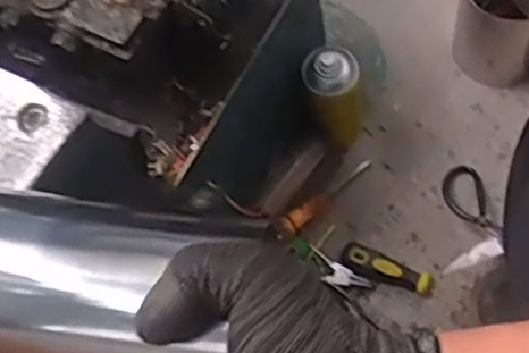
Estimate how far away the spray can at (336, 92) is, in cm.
86.2
